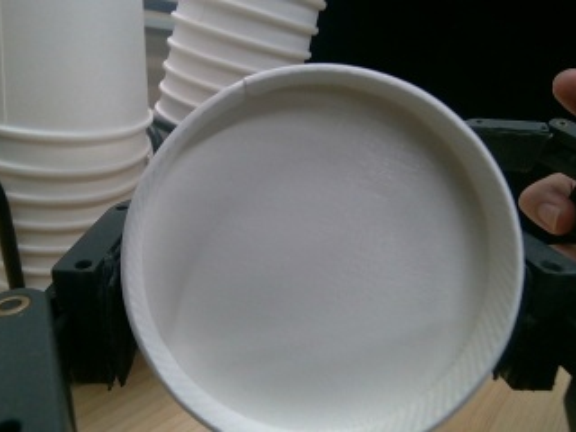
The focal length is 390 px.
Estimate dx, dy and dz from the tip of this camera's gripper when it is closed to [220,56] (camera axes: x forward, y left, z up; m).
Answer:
(0.094, 0.036, 0.094)

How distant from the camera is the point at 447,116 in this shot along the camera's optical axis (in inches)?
2.98

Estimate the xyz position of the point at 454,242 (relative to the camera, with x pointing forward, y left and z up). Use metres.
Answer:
(0.083, -0.034, -0.005)

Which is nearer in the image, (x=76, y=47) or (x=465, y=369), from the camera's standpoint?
(x=465, y=369)

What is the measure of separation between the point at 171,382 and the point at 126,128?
12.9 centimetres

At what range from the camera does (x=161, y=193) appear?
0.076 m

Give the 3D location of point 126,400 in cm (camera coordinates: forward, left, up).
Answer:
(20.6, 8.8, -10.1)

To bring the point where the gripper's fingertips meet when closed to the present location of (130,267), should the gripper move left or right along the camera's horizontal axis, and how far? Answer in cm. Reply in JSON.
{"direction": "left", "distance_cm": 3.0}

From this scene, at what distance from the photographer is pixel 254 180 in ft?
0.262

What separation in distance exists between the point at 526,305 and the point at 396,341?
2.6cm

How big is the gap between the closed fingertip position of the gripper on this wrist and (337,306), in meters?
0.035

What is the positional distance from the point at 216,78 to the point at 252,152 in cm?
15.1

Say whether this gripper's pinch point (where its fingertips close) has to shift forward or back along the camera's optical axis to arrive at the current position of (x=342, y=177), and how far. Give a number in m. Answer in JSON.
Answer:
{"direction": "back", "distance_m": 0.032}

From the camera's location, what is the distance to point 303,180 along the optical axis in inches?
3.19

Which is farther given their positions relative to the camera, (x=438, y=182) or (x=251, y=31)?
(x=251, y=31)

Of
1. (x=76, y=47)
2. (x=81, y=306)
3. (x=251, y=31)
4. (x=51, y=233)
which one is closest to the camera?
(x=81, y=306)

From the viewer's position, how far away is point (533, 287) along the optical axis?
0.081 meters

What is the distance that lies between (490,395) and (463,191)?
26.7 centimetres

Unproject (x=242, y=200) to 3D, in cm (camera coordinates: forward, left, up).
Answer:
(8.0, 1.0, 0.3)

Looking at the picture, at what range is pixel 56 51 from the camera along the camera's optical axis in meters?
0.138

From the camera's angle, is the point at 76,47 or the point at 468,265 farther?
the point at 76,47

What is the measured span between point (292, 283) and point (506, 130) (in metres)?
0.158

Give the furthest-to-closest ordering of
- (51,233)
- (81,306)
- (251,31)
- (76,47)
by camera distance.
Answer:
(251,31)
(51,233)
(76,47)
(81,306)

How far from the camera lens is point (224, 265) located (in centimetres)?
8.1

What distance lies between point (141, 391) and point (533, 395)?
0.913 feet

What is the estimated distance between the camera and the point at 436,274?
0.084 m

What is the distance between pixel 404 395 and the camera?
0.080m
